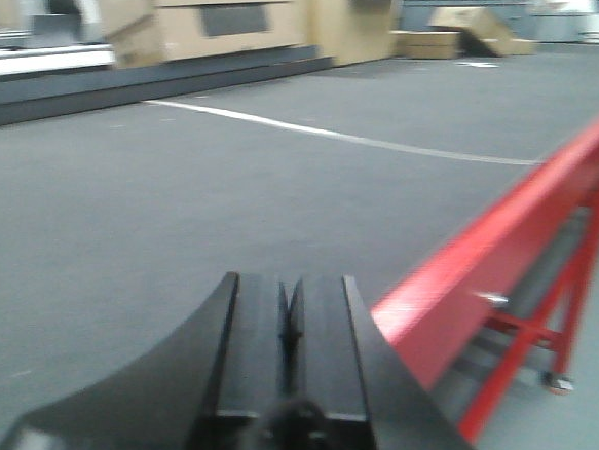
The real-world distance between pixel <7, 394> and pixel <499, 113> is approximately 0.930 m.
Pixel <7, 394> sits 0.294 m from the camera.
The z-distance from the camera to pixel <548, 190> is 0.625 m.
Looking at pixel <158, 430> and pixel <499, 113>, the one further back is pixel <499, 113>.
The range from the camera to pixel <507, 418> is 1.312 m.
